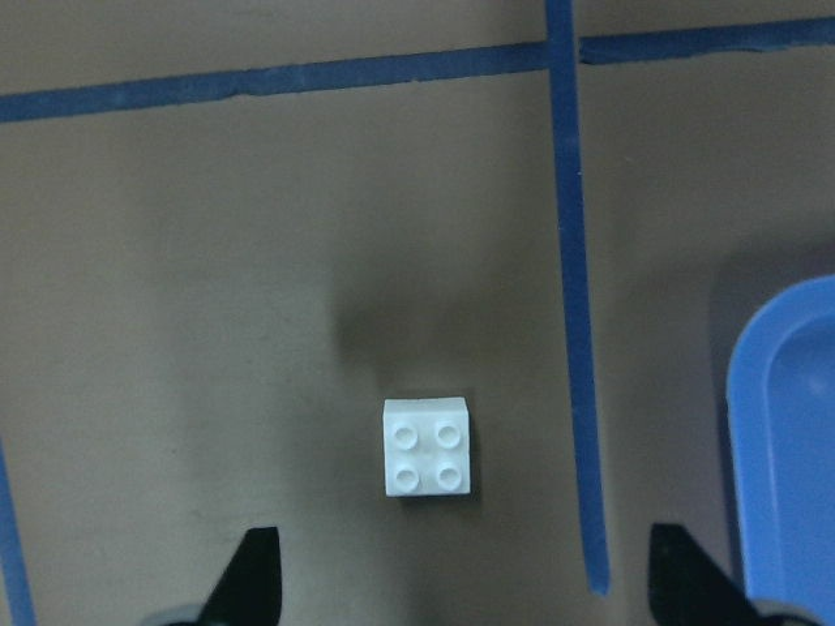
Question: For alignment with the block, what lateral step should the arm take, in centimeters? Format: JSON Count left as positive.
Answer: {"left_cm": 1.0}

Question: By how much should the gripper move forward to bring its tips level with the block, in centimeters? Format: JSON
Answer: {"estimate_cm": 6.8}

